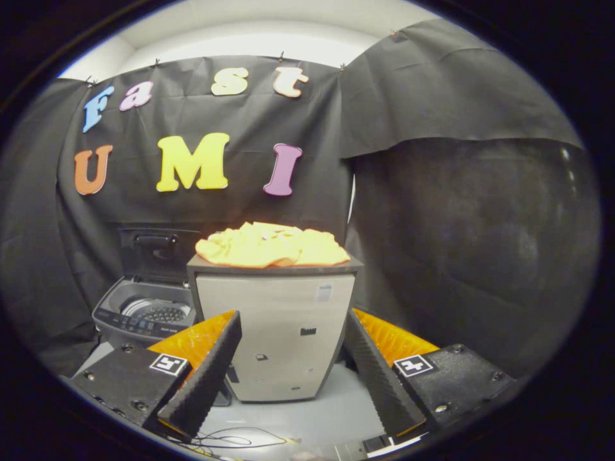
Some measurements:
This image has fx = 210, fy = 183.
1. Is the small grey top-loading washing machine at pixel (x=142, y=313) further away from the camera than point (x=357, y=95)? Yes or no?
no
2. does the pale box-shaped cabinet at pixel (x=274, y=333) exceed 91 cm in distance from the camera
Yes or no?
no
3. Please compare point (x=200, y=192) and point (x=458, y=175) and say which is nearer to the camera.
point (x=458, y=175)
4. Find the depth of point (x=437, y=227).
approx. 55.5 cm
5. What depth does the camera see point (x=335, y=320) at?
approx. 47.0 cm
